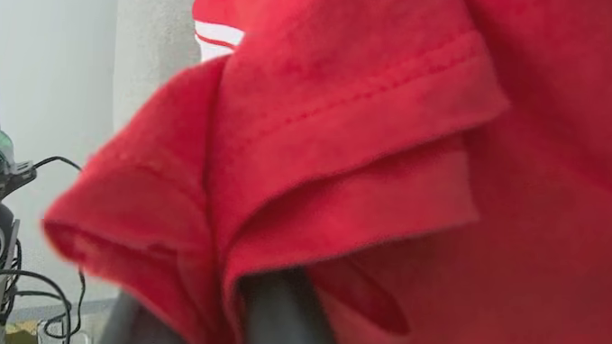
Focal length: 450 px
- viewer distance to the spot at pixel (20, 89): 74.4 cm.
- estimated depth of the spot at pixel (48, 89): 77.1 cm.
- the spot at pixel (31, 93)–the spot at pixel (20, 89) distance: 2.2 cm.
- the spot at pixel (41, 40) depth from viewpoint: 75.6 cm.
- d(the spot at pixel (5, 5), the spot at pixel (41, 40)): 9.8 cm.
